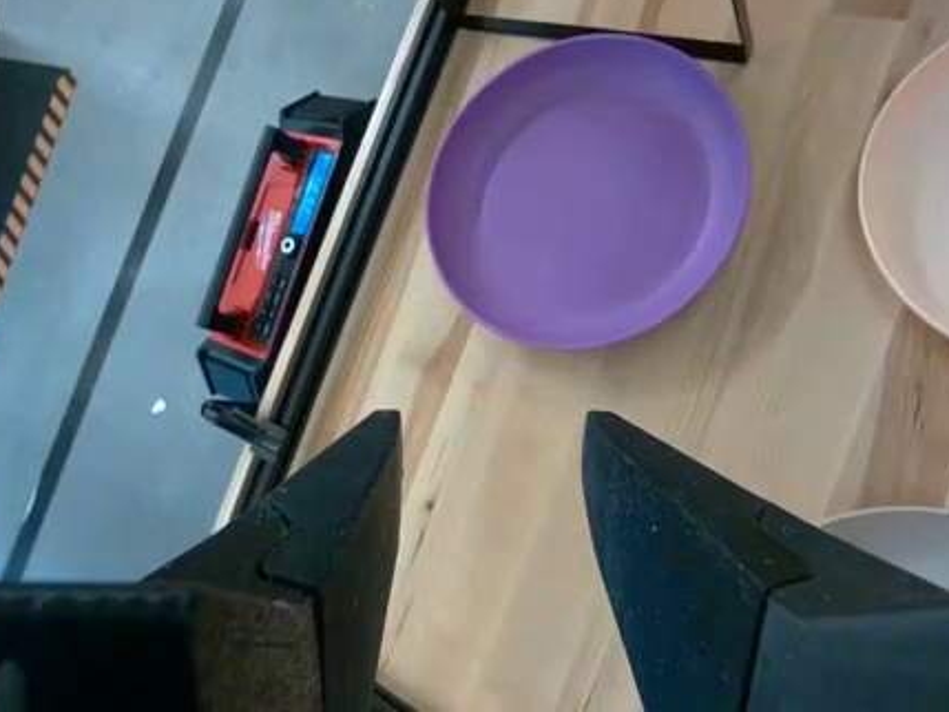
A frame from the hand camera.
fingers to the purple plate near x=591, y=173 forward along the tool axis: 35.6 centimeters
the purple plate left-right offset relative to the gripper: 8.6 centimeters to the right
